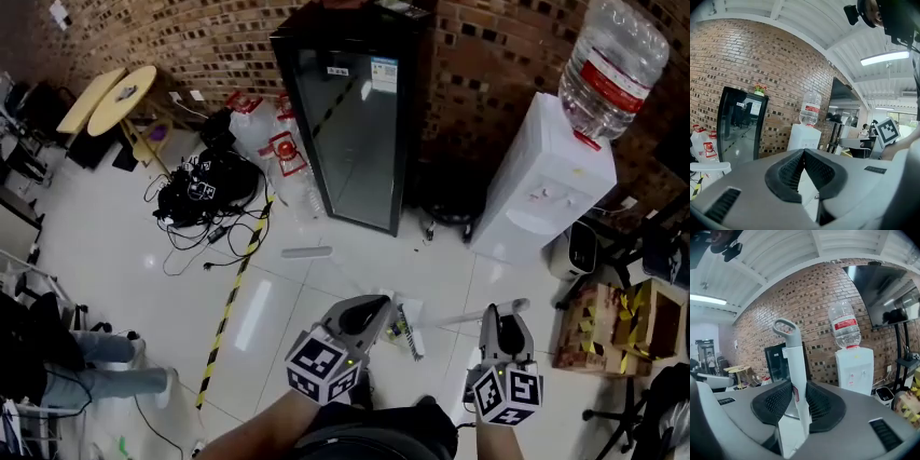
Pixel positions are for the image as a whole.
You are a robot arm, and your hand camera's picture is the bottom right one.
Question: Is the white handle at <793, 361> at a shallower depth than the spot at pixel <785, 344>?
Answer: Yes

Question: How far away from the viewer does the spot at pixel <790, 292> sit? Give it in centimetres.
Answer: ~109.1 cm

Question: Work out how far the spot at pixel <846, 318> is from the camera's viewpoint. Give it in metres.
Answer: ~0.537 m

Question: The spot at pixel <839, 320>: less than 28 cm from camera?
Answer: No

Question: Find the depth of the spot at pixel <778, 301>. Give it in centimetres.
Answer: ~118.1 cm

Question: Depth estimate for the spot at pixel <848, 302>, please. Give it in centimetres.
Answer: ~55.5 cm

